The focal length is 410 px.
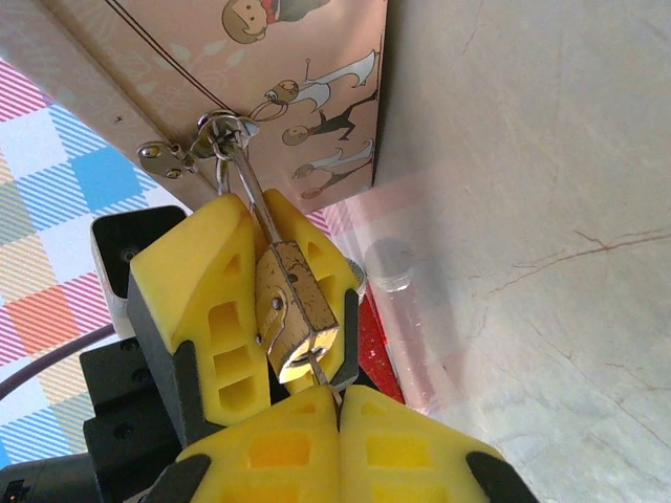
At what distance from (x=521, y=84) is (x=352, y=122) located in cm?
8.5

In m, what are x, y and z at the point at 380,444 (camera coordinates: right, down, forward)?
(0.009, 0.033, 0.071)

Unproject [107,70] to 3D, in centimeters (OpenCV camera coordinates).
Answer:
(-5.3, -4.3, 9.7)

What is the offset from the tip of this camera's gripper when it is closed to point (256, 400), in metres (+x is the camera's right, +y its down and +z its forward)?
(-0.023, 0.007, 0.025)

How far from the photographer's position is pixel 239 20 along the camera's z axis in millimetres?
98

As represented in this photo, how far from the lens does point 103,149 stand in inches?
25.42

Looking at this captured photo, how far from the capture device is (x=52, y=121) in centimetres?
63.7

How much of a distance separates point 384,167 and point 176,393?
14.0 cm

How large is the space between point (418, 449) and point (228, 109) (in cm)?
10.3

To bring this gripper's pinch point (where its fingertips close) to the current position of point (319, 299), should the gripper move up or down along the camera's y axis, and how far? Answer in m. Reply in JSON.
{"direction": "up", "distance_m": 0.024}

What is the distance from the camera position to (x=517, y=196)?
0.099 metres

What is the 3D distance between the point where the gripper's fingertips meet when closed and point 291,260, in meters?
0.036

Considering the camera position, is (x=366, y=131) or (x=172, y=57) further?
(x=366, y=131)

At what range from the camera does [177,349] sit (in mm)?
99

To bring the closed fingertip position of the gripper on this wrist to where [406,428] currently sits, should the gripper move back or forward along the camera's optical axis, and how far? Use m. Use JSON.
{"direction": "back", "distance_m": 0.021}

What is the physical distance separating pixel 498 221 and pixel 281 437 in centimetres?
8.0

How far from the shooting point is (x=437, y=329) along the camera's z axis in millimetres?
219

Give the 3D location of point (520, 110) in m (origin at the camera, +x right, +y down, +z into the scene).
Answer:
(0.040, -0.030, 0.086)

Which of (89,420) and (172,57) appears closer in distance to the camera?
(172,57)

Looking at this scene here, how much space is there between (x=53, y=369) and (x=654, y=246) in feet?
2.586

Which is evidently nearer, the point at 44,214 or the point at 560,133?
the point at 560,133

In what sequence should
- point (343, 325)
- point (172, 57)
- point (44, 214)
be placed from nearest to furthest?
1. point (172, 57)
2. point (343, 325)
3. point (44, 214)

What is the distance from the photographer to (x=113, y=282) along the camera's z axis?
16.8 cm

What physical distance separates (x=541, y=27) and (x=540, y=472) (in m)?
0.152

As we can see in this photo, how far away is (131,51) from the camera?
0.095 metres

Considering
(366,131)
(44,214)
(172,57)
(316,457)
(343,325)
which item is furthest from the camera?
(44,214)

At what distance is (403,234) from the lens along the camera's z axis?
213 millimetres
